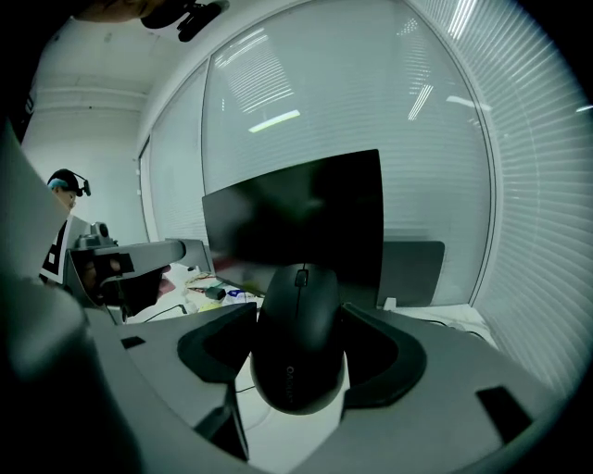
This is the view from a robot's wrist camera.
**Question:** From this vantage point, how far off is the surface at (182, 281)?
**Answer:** Depth: 75.8 cm.

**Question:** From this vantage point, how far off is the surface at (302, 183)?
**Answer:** Depth: 29.1 cm.

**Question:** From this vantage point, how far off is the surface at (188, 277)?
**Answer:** Depth: 82.0 cm.

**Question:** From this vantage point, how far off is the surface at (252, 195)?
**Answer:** Depth: 36.8 cm.

